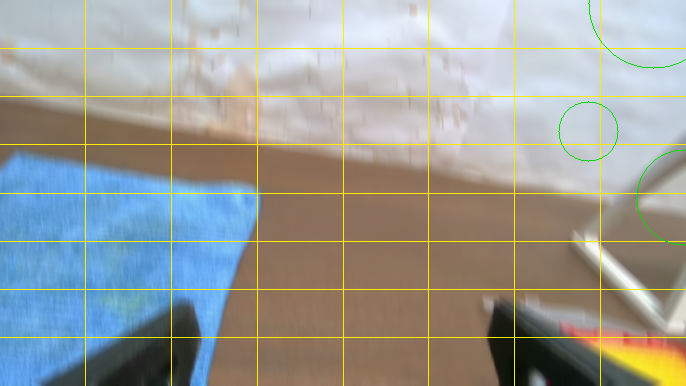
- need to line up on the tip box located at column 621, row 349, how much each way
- Right by 0.209 m / down by 0.147 m
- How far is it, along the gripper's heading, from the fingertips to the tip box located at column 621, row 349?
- Roughly 0.125 m
